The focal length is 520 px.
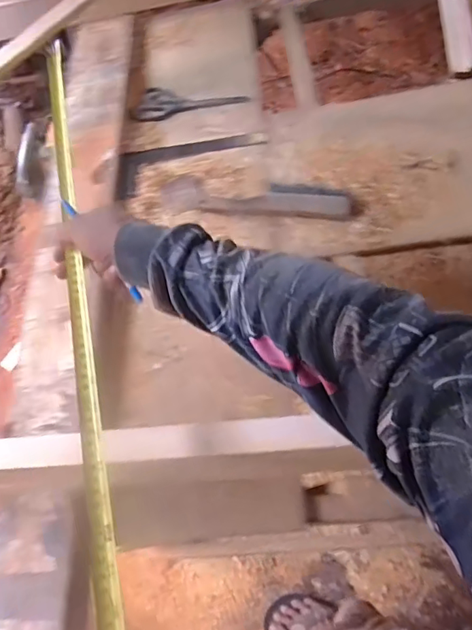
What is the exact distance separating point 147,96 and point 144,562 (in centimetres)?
109.8

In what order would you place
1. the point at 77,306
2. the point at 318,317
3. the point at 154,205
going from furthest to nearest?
1. the point at 154,205
2. the point at 77,306
3. the point at 318,317

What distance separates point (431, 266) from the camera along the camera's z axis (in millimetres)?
1514

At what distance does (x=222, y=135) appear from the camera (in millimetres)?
874

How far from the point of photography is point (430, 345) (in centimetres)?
30.0

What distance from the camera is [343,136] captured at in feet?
2.728

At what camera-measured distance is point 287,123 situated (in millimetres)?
872

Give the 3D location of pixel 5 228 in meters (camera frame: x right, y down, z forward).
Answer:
(-0.904, -0.341, 1.997)

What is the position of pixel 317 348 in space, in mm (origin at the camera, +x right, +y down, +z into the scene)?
(54, 21, 350)

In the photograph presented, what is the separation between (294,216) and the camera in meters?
0.763

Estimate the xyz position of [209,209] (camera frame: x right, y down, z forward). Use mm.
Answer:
(-40, -162, 784)

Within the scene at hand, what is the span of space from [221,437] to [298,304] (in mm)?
190

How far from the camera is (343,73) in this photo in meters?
2.050

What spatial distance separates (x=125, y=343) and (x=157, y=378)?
0.063 m

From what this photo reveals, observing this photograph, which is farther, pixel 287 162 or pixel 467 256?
pixel 467 256

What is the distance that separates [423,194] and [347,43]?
175.0 cm

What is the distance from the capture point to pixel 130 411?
2.262 ft

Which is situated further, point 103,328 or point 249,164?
point 249,164

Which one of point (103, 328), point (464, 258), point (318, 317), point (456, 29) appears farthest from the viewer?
point (456, 29)

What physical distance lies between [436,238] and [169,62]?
62.9cm

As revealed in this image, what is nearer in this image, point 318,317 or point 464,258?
point 318,317

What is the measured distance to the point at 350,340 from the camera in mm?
332

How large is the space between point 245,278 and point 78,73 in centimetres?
84.2
